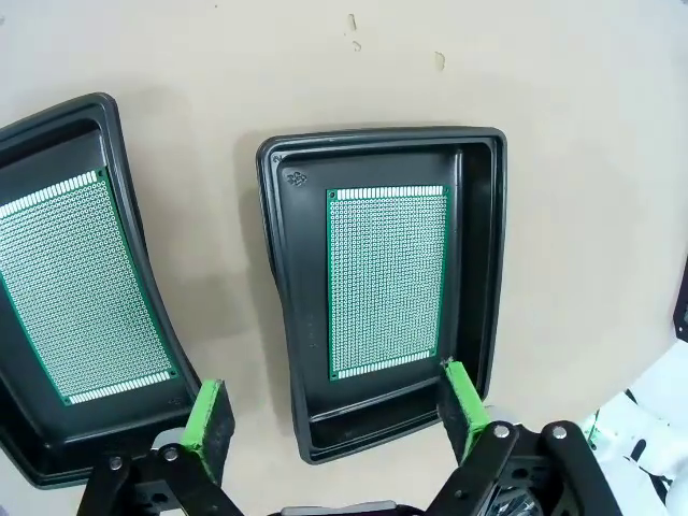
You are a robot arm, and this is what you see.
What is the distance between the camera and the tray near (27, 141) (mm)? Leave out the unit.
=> 122
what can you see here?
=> two black trays with a green perforated circuit board in each, a gripper with green tips, and a pale tabletop.
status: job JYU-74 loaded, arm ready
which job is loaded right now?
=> JYU-74
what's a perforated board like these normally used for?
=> it's used for soldering electronic parts together to build prototype circuits.
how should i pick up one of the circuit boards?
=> gently, by its edges
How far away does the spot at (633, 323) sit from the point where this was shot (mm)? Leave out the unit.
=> 405
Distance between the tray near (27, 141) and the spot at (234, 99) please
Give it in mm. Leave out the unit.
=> 101
